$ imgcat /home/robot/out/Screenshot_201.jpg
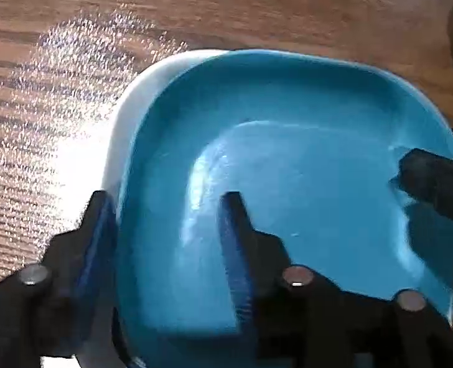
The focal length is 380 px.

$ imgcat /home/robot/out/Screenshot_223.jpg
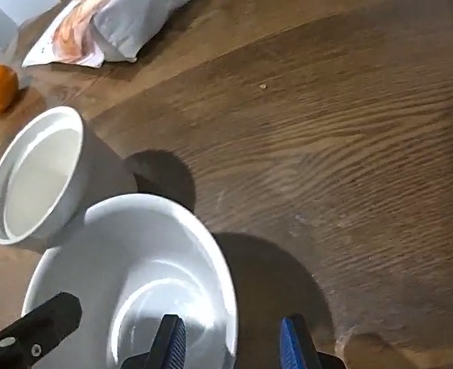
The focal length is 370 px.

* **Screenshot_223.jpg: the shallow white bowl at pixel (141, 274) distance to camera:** 7.5 inches.
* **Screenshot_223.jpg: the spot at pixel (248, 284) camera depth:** 6.8 inches.
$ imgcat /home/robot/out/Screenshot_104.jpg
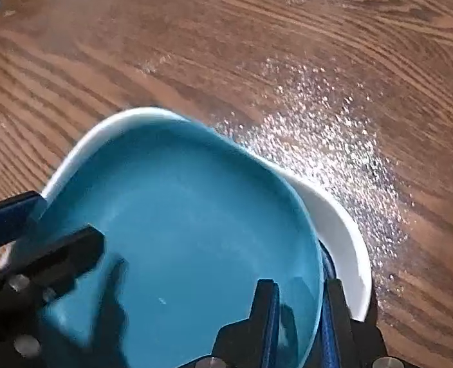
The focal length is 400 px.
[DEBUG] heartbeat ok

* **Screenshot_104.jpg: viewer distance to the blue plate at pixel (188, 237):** 6.2 inches.
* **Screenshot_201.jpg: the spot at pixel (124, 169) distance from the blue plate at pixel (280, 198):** 2.2 inches.
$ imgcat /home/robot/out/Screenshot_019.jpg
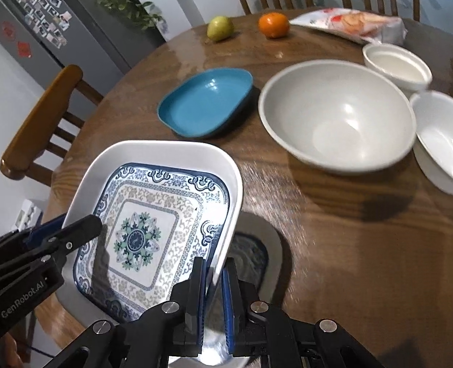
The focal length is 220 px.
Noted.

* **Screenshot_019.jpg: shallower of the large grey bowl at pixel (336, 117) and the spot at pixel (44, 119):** The large grey bowl at pixel (336, 117).
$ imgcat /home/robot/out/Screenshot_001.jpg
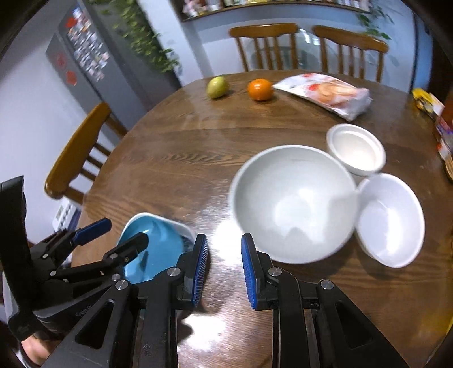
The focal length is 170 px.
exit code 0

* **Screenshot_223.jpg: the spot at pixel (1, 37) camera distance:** 47.9 inches.
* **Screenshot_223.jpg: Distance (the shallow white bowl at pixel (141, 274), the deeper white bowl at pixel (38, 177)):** 3.9 inches.
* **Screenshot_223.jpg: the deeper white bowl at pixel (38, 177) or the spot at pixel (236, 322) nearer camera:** The spot at pixel (236, 322).
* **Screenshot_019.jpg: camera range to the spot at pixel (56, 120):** 19.3 inches.
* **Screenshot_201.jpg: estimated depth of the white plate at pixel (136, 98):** 5.3 inches.
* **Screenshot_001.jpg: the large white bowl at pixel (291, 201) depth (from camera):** 8.8 inches.
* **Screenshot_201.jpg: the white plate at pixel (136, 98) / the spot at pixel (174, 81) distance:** 0.6 inches.
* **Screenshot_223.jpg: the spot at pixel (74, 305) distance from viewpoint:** 6.0 inches.
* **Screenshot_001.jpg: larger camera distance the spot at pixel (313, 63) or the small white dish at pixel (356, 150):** The spot at pixel (313, 63).
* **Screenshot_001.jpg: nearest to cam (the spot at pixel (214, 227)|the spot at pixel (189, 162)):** The spot at pixel (214, 227).
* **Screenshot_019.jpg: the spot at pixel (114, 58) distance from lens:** 39.7 inches.
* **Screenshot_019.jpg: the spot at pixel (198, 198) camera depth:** 5.8 inches.
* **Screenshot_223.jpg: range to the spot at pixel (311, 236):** 6.8 inches.
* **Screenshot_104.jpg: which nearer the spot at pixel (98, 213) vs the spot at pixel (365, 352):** The spot at pixel (365, 352).
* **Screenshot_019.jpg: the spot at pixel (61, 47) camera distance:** 34.6 inches.
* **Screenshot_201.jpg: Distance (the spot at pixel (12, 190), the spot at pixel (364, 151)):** 5.9 inches.
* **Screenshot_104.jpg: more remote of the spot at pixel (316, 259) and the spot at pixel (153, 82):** The spot at pixel (153, 82).
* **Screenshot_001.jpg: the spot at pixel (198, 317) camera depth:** 7.1 inches.
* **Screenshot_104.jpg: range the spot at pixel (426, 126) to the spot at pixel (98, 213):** 6.2 inches.
